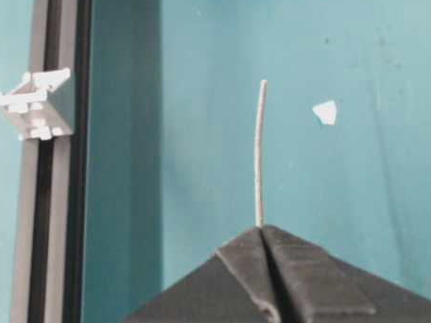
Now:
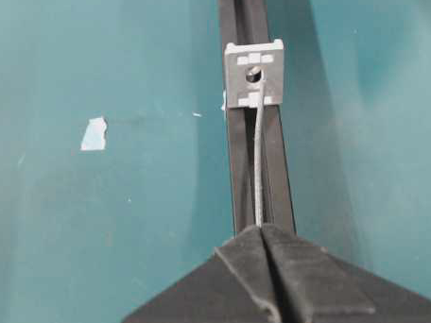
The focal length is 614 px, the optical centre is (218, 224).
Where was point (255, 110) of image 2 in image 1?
[48, 141]
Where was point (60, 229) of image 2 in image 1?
out of view
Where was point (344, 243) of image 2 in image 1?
[149, 254]
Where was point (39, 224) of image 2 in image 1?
out of view
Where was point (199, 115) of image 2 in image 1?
hidden
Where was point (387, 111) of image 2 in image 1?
[214, 110]
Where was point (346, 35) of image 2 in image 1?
[189, 17]
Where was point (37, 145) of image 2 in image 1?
out of view
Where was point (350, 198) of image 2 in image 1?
[162, 208]
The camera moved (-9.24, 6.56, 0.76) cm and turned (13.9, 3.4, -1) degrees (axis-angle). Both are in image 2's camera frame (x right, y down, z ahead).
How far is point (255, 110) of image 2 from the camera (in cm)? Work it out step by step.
Match in image 1: (48, 141)
Lens distortion: small
Corrected for the turn = (48, 141) rotated by (-13.9, -3.4, 1) degrees = (9, 287)
Shift in x = 9 - 255 = -246 px
Pixels from centre = 9 - 218 = -209 px
Depth = (focal length * move right - pixels from centre * move ahead) / shift = (614 * (-9.24) - (-209) * 0.76) / (-246) = (-5673.36 - (-158.84)) / (-246) = -5514.52 / (-246) = 22.4 cm
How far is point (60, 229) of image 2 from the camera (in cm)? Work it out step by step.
Match in image 1: out of view, so can't triangulate
Depth: about 24.6 cm
